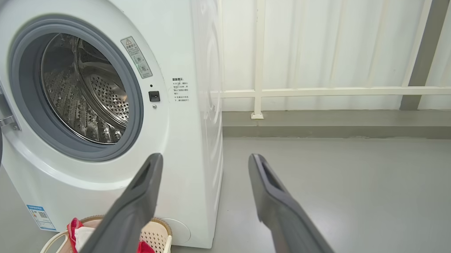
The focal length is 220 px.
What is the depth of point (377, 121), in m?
1.123
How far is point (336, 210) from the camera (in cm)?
68.9
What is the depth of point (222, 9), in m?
1.111
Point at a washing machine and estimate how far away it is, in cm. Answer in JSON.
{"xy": [67, 88], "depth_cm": 69.5}
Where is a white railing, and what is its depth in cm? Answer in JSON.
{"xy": [331, 91], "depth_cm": 114.9}
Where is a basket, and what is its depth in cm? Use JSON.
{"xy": [156, 231], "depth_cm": 54.8}
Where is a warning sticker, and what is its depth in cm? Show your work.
Position in the image: (129, 43)
Edge pixels: (126, 38), (148, 76)
Span in the image = √((148 − 126)² + (76 − 38)²) = 44 px
Actual span ≈ 8.1 cm
Depth = focal length × actual span ÷ span in the image = 220 × 8.1 ÷ 44 = 40.5 cm
